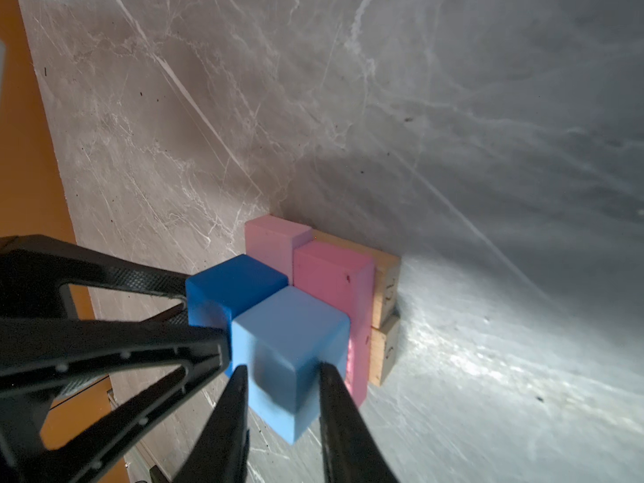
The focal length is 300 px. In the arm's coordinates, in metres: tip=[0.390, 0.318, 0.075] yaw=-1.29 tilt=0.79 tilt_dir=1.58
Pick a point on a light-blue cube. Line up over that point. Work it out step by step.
Light-blue cube: pixel (292, 333)
Where the gripper would land: (281, 380)
Error right in the image ≈ -0.001 m
Error up in the image ≈ 0.013 m
Image right, in the arm's axes = (cos(yaw), sin(yaw)) = (cos(-1.29), sin(-1.29)) = (0.277, -0.961)
Image up, in the arm's axes = (-sin(yaw), cos(yaw)) = (0.961, 0.277)
Move = error right · image right + error up · image up = -0.001 · (0.277, -0.961) + 0.013 · (0.961, 0.277) = (0.012, 0.005) m
Target = tip + move = (0.390, 0.318) + (0.012, 0.005) = (0.402, 0.323) m
Distance to move = √(0.012² + 0.005²) = 0.013 m
Lined up before moving (within 0.02 m)? 0.013 < 0.02, so yes
